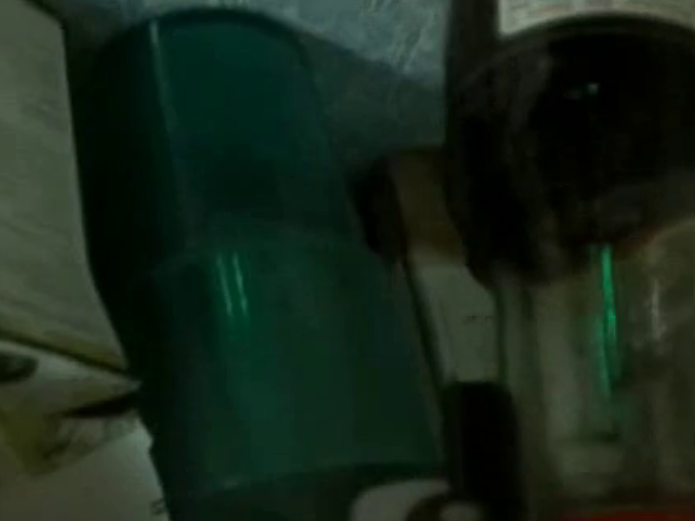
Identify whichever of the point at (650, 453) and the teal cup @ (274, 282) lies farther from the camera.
the teal cup @ (274, 282)
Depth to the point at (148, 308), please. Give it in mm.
287 millimetres
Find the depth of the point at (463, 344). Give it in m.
0.357 metres
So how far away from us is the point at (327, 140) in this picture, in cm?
33.6 centimetres
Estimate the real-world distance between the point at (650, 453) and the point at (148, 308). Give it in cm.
16.4 centimetres
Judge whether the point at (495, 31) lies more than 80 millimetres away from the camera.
yes
